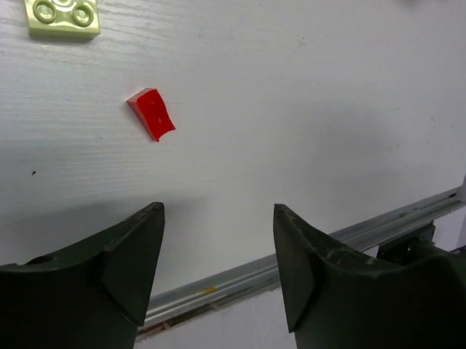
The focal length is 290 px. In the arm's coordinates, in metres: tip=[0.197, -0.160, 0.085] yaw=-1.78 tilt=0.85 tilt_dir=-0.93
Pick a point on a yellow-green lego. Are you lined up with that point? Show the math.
Yellow-green lego: pixel (51, 17)
Spot straight below the gripper: (158, 176)
Error right in the picture ~ -0.058 m
Error up in the picture ~ 0.093 m
Picture right, in the arm's axes = (cos(yaw), sin(yaw)) = (cos(-1.78), sin(-1.78)) = (-0.208, -0.978)
Picture up, in the arm's axes = (-sin(yaw), cos(yaw)) = (0.978, -0.208)
Move = error right * picture right + error up * picture up = -0.058 * (-0.208, -0.978) + 0.093 * (0.978, -0.208) = (0.103, 0.037) m
Goal = tip + move = (0.197, -0.160) + (0.103, 0.037) = (0.300, -0.123) m
Distance to move = sqrt(0.103**2 + 0.037**2) = 0.109 m
Lined up (within 0.02 m)? 0.109 >= 0.02, so no
